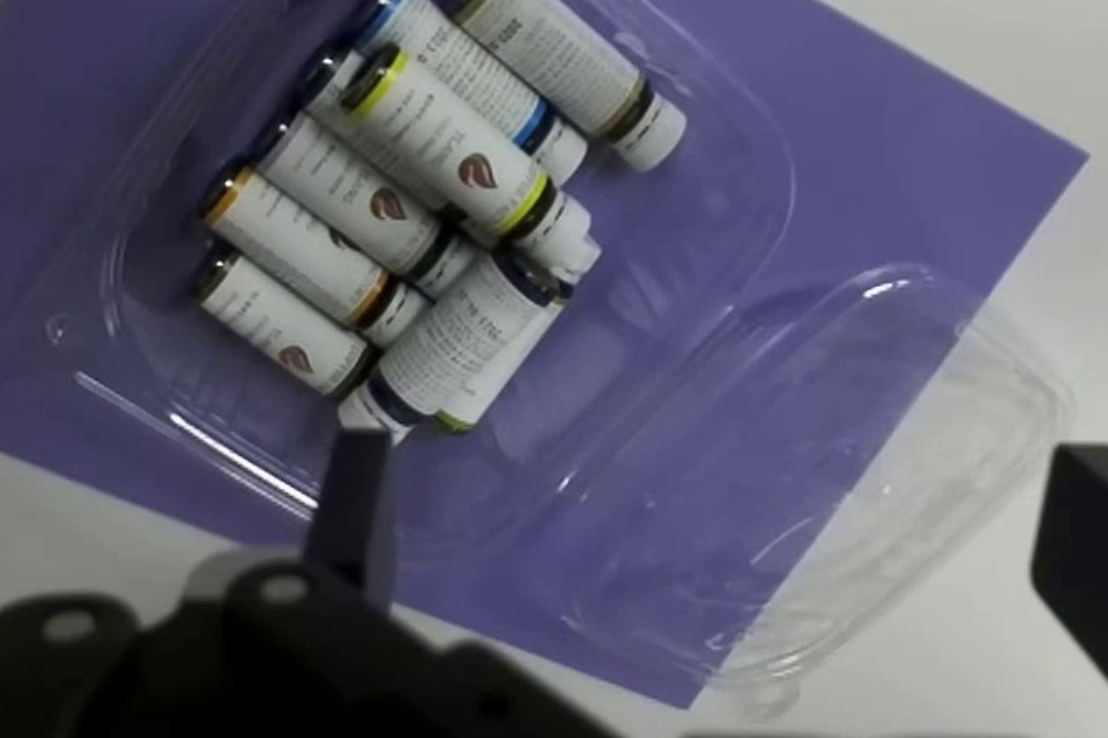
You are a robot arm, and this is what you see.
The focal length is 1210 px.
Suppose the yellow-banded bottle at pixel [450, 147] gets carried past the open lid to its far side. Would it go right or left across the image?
right

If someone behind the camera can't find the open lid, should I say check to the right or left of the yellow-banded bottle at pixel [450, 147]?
right

